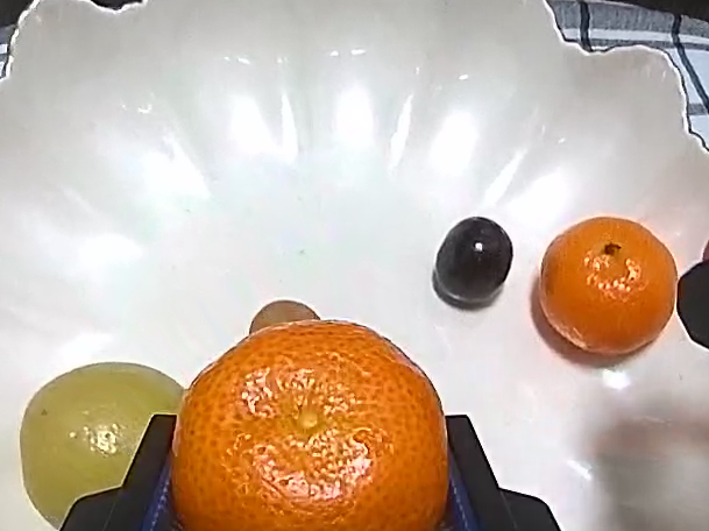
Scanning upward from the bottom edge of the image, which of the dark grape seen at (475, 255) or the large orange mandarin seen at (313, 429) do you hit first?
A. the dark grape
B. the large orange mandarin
B.
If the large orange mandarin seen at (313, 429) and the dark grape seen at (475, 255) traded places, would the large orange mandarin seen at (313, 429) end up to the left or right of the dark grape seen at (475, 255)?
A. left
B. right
B.
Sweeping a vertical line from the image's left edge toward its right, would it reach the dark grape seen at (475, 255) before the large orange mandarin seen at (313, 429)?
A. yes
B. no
B.
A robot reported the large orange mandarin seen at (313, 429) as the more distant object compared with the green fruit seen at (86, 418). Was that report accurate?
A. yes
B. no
B.
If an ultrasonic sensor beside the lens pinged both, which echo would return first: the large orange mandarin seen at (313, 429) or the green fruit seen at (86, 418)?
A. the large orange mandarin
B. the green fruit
A.
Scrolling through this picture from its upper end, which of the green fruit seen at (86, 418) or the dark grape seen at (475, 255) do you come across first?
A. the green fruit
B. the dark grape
B.
